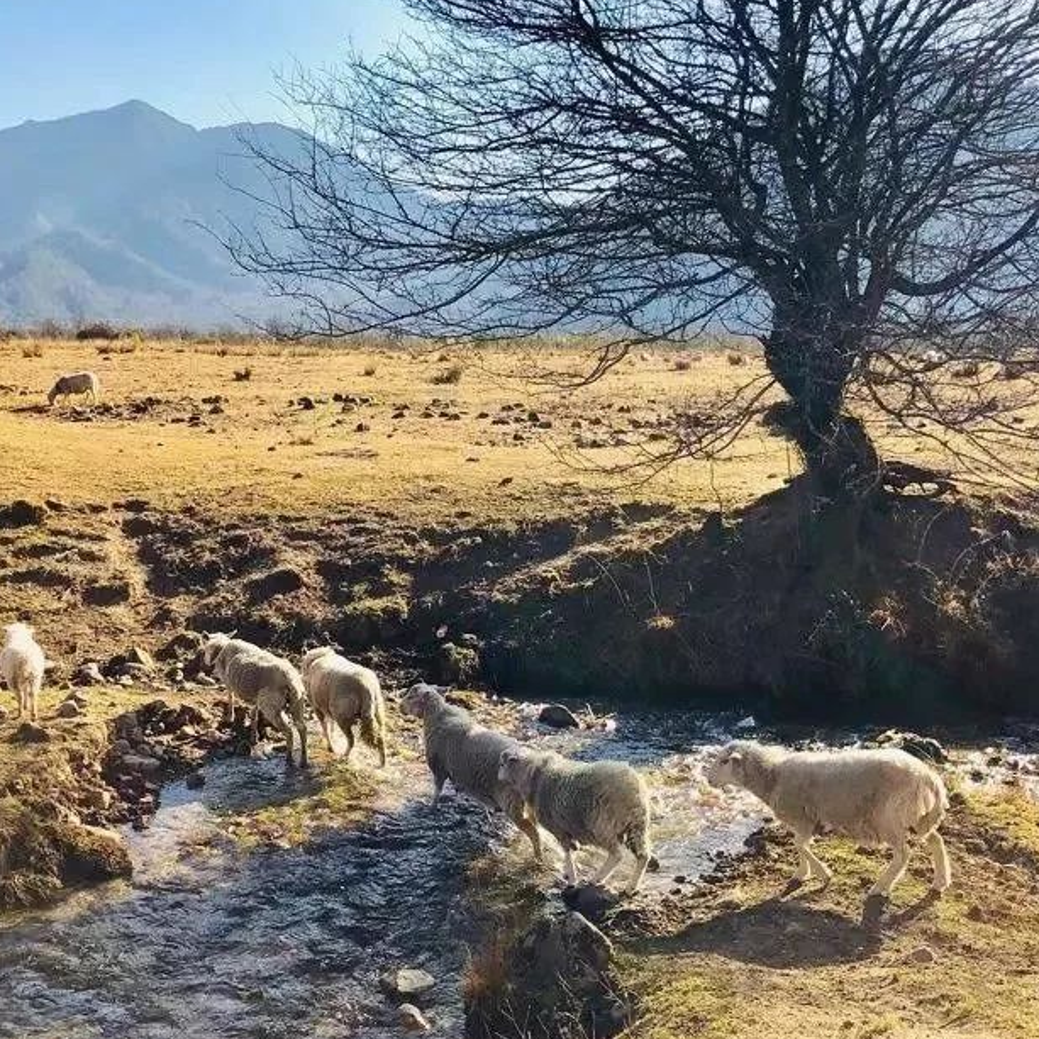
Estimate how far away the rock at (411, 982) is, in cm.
690.2
